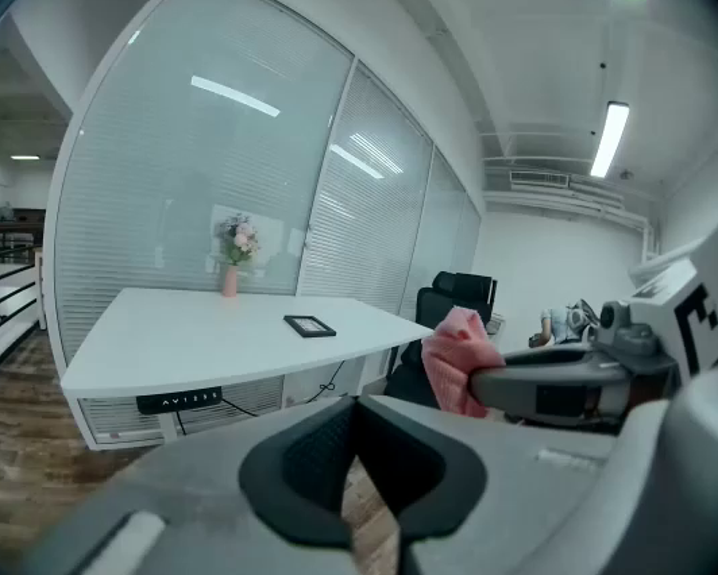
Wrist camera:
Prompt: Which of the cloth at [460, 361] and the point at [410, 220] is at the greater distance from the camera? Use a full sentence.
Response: Between the cloth at [460, 361] and the point at [410, 220], the more distant from the lens is the point at [410, 220].

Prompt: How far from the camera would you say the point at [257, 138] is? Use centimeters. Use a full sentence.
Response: From the lens, the point at [257, 138] is about 70.4 cm away.

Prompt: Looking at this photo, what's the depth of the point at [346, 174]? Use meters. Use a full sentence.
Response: Seen from the camera, the point at [346, 174] lies at a depth of 1.080 m.

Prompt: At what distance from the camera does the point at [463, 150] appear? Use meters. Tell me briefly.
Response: The point at [463, 150] is at a depth of 2.227 m.

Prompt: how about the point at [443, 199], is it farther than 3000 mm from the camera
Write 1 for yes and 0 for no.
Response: 0

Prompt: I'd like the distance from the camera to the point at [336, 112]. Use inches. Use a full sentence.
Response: The camera is separated from the point at [336, 112] by 36.3 in.

